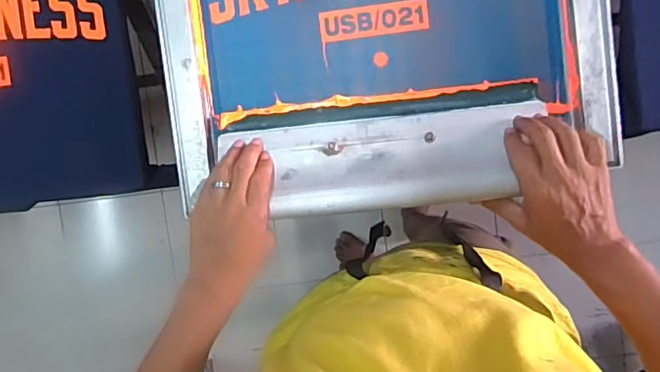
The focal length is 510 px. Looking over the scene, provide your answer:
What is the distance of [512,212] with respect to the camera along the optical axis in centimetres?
51.5

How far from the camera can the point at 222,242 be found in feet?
1.609

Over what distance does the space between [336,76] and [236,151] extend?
142 mm

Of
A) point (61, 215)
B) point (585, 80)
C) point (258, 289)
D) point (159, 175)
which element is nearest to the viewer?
point (585, 80)

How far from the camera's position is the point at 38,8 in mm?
578

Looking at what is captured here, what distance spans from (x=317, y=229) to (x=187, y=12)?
2.761 feet

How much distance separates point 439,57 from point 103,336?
1.522 m

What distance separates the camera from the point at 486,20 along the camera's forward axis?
557 millimetres

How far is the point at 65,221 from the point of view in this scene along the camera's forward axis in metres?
1.500

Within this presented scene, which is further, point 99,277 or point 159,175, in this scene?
point 99,277

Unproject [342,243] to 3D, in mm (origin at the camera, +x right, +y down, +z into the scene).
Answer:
(33, 152, 1340)

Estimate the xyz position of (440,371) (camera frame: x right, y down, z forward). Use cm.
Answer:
(7.1, 11.9, 32.8)

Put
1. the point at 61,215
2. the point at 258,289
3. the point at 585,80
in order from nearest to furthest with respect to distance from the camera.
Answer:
the point at 585,80
the point at 258,289
the point at 61,215

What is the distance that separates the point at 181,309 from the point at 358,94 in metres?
0.289

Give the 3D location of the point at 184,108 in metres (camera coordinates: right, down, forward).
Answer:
(-0.157, -0.084, 0.551)

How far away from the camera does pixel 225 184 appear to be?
502mm

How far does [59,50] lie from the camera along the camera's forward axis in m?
0.578

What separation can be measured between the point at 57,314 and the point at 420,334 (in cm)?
149.2

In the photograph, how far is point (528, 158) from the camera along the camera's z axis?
1.598 ft

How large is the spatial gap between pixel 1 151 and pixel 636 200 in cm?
151.4

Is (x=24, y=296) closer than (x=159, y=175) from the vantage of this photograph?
No

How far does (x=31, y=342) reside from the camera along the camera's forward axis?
150.8 centimetres
